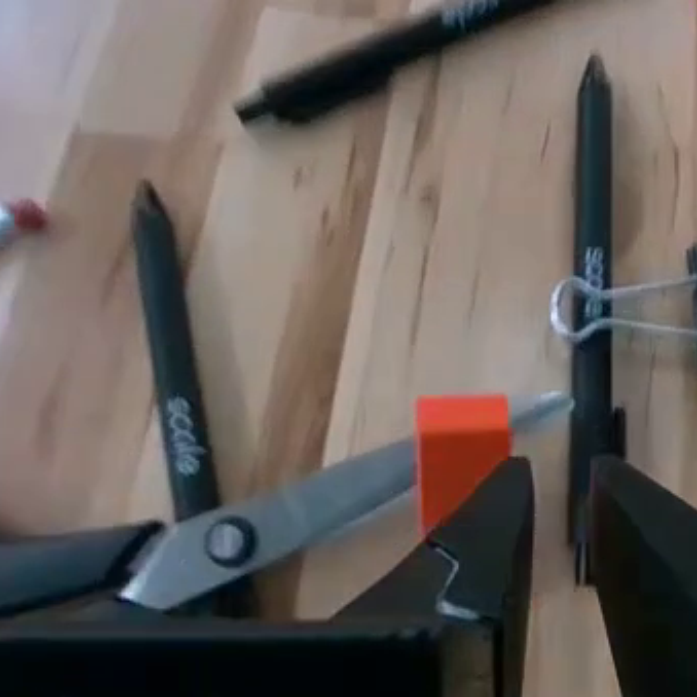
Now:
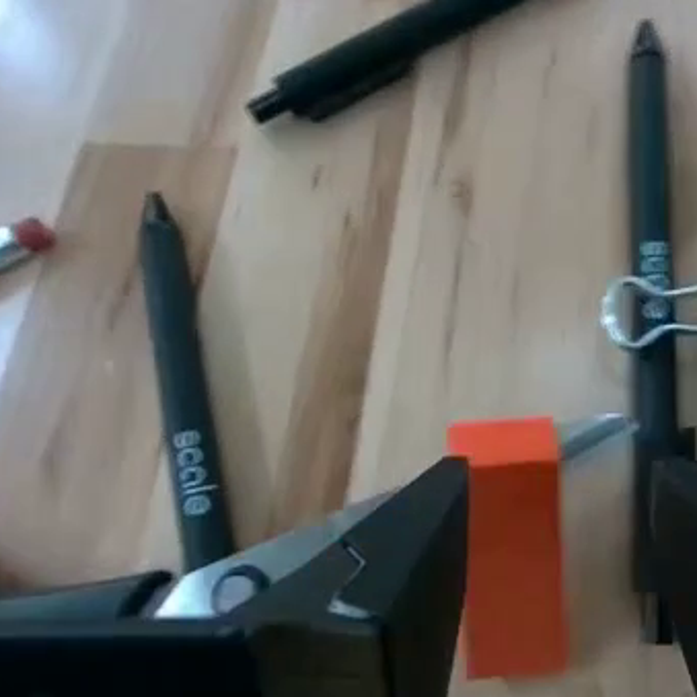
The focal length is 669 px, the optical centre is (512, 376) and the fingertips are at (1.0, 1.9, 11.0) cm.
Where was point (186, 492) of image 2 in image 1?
[176, 452]
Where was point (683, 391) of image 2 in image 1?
[615, 376]
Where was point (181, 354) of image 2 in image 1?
[172, 330]
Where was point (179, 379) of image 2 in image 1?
[170, 352]
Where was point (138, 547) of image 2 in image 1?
[129, 499]
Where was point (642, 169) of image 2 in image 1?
[587, 186]
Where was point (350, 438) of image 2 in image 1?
[326, 408]
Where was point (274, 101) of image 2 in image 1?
[260, 105]
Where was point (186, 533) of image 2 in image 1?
[175, 488]
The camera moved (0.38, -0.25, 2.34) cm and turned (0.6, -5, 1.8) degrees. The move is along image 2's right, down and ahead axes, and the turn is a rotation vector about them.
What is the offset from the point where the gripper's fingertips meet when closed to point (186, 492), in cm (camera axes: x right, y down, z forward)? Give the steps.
In image 1: (176, 452)
Lens distortion: small
Without the rotation = (176, 452) rotated by (-0.6, 5, -1.8) degrees = (248, 465)
Parallax in x = 248 - 186 = 62 px
Pixels from centre = 248 - 512 = -264 px
Depth = (focal length × move right - pixels from centre × move ahead) / parallax = (669 × 0.38 - (-264) × 2.34) / 62 = (254.22 - (-617.76)) / 62 = 871.98 / 62 = 14.1 cm
Right of the camera = (x - centre x) × depth / focal length = (186 - 512) × 14.1 / 669 = -6.9 cm
Down from the camera = (y - centre y) × depth / focal length = (492 - 376) × 14.1 / 669 = 2.4 cm
From the fingertips = (right, down, depth) - fingertips = (-6.9, 2.4, 14.1) - (1.0, 1.9, 11.0) = (-7.9, 0.5, 3.1) cm
Is that point where the fingertips would close? no
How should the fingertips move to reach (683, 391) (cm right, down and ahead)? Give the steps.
In image 1: (615, 376)
Lens distortion: small, but the parallax is too slight for a reliable depth
Depth ≈ 14.5 cm
Right of the camera = (x - centre x) × depth / focal length = (683 - 512) × 14.5 / 669 = 3.7 cm
Down from the camera = (y - centre y) × depth / focal length = (391 - 376) × 14.5 / 669 = 0.3 cm
From the fingertips = (right, down, depth) - fingertips = (3.7, 0.3, 14.5) - (1.0, 1.9, 11.0) = (2.7, -1.6, 3.5) cm
Is that point where the fingertips would close? no
